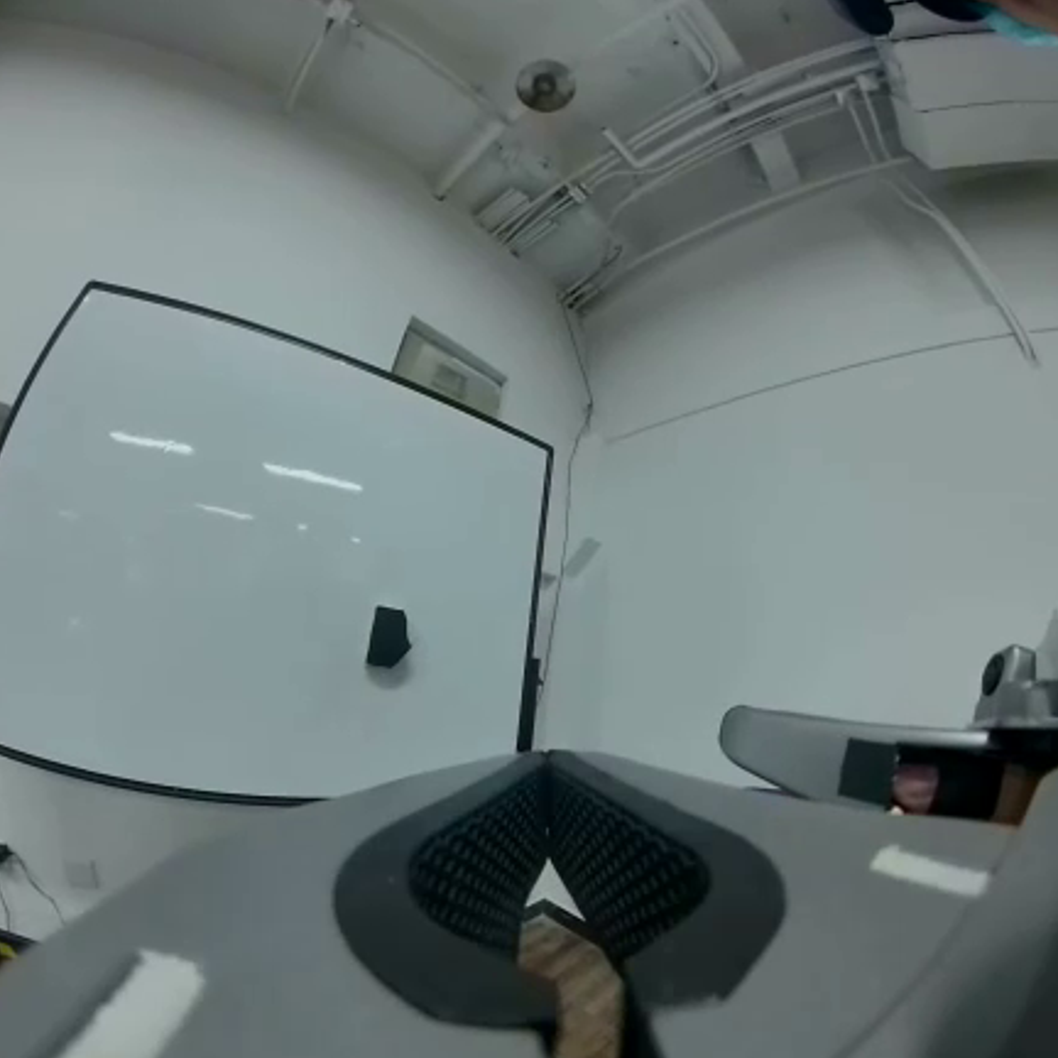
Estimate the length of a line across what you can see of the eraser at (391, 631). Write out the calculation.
True size ≈ 12.1 cm
Edge pixels: (385, 670), (395, 607)
Size in the image = sqrt((395 - 385)^2 + (670 - 607)^2) = 64 px
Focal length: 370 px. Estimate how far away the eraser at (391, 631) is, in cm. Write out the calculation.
Depth = focal length * true size / size in the image = 370 * 12.1 / 64 = 70.0 cm
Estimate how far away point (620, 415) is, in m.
1.596
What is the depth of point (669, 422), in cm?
141.6
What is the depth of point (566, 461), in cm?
159.6
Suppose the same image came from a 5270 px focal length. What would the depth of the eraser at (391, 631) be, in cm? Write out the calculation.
Depth = focal length * true size / size in the image = 5270 * 12.1 / 64 = 996.4 cm
